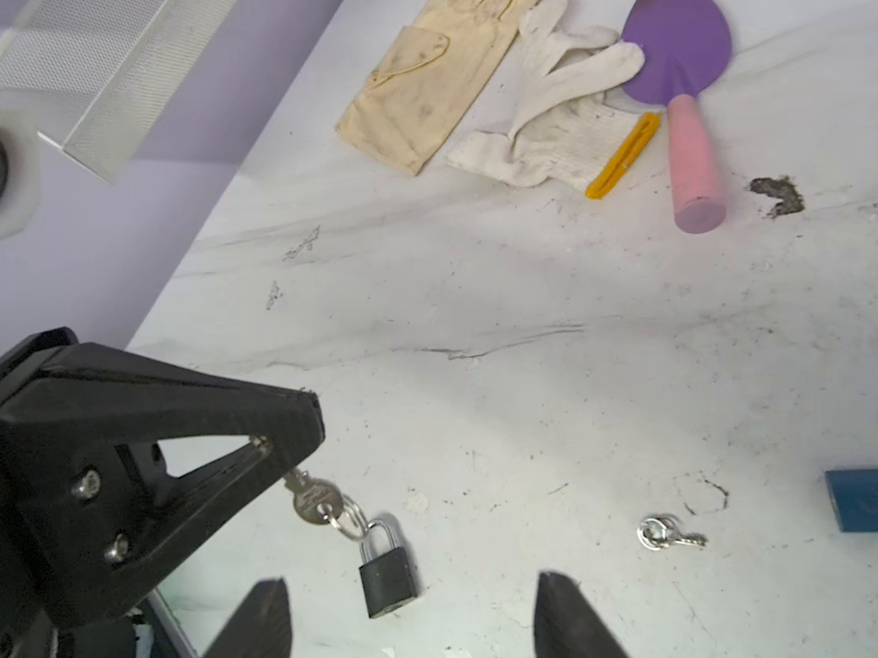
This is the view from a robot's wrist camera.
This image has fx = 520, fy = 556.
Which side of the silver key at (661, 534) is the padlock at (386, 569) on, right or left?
Left.
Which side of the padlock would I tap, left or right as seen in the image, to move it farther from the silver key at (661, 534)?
Right.
